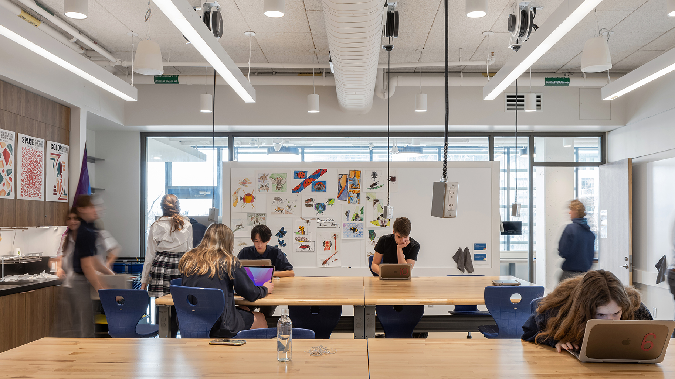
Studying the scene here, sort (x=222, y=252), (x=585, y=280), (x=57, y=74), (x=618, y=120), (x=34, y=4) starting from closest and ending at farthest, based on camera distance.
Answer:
(x=585, y=280)
(x=222, y=252)
(x=34, y=4)
(x=57, y=74)
(x=618, y=120)

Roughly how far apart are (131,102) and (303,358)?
6027 mm

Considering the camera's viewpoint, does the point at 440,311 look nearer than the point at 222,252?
No

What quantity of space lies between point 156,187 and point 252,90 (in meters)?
3.23

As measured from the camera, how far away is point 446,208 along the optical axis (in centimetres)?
254

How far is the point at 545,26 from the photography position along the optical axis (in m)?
3.24

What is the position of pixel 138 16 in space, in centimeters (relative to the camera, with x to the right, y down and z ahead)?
(-191, -167, 498)

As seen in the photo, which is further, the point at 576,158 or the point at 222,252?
the point at 576,158

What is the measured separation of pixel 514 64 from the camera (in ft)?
12.9

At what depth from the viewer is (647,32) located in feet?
17.3

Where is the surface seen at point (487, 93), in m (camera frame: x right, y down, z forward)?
(1.42, -0.92, 4.84)

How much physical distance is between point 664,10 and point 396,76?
3101 mm

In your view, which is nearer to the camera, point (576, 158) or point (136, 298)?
point (136, 298)

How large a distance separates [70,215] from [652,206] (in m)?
6.33

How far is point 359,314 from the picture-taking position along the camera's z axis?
141 inches

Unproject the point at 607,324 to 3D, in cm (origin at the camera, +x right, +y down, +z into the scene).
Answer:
(102, 51, 192)

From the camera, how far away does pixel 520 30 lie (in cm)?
475

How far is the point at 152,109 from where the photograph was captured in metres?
7.20

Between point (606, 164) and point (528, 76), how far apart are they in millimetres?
1690

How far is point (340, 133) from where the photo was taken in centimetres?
753

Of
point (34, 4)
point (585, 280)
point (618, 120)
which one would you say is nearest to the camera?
point (585, 280)

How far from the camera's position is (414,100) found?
7.12 metres

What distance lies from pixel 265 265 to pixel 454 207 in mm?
2100
